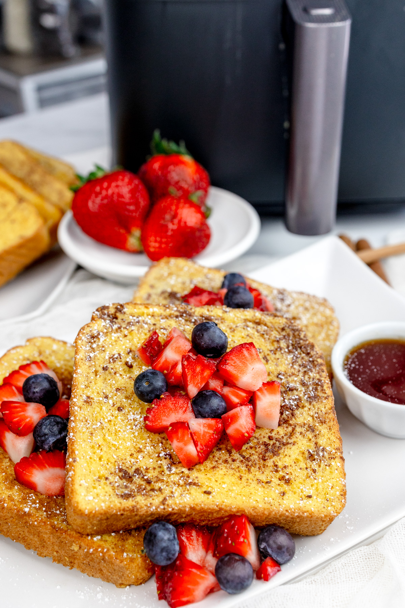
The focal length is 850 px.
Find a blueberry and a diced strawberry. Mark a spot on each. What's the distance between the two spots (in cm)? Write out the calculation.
Blueberry: at (161, 543), depth ≈ 29.6 cm
Diced strawberry: at (238, 540), depth ≈ 30.1 cm
Difference in the image plane ≈ 2.7 cm
Depth difference = 30.1 − 29.6 = 0.5 cm
Distance = √(difference in the image plane² + depth difference²) = √(2.7² + 0.5²) = 2.7 cm
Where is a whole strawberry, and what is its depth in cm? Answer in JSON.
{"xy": [112, 209], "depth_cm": 45.4}
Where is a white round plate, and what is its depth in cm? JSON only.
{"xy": [130, 266], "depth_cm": 45.0}
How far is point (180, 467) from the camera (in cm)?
31.3
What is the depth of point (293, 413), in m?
0.335
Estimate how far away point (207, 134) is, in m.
0.463
